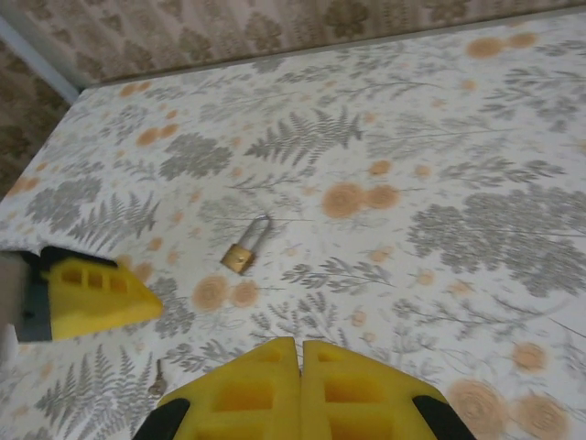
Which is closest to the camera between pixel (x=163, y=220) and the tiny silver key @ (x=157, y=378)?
The tiny silver key @ (x=157, y=378)
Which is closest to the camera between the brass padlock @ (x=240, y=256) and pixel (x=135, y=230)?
The brass padlock @ (x=240, y=256)
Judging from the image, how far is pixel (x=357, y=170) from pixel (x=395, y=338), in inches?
7.3 inches
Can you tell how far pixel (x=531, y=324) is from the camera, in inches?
10.6 inches
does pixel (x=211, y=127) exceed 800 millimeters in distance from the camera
No
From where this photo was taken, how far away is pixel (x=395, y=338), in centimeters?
29.8 centimeters
